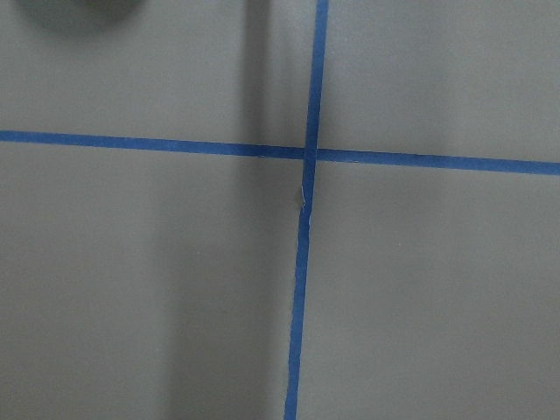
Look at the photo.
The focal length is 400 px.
The camera sees pixel (457, 67) at a depth of 33.1cm.
The estimated distance from pixel (164, 393) to pixel (104, 34) is 31.9cm.
Measured from the camera, pixel (104, 34) is 35.8cm away.
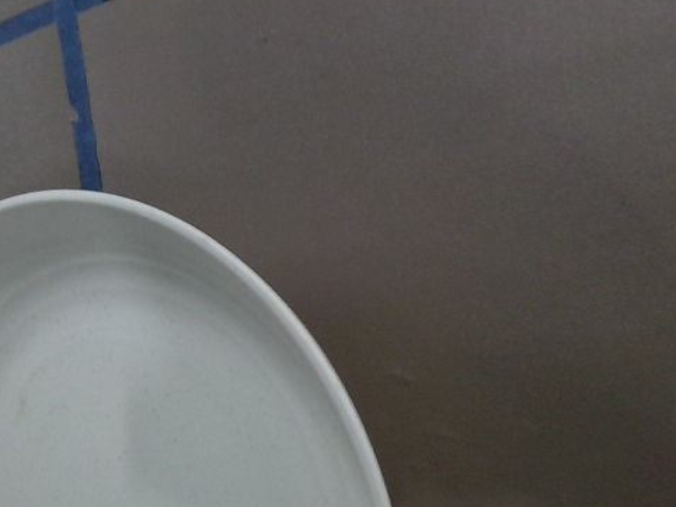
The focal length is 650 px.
The camera sees pixel (58, 213) at a depth of 20.2cm.
The estimated distance from pixel (125, 423) to pixel (124, 237) is 6.0cm.
Measured from the camera, pixel (124, 237) is 20.6cm away.
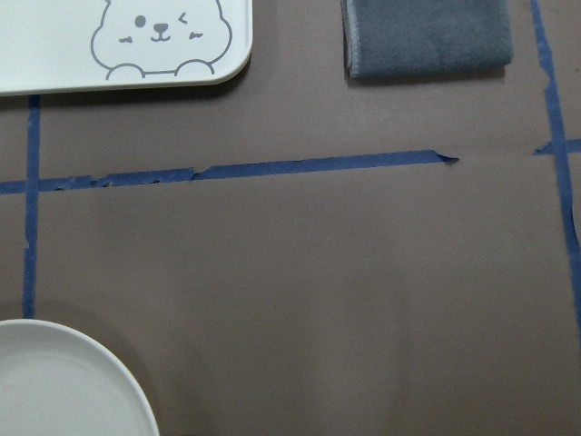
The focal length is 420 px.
The camera sees pixel (370, 336) at a depth of 29.5cm.
The estimated distance from pixel (314, 237) to pixel (378, 281) is 5.5cm.
Measured from the camera, pixel (314, 237) is 30.6cm away.
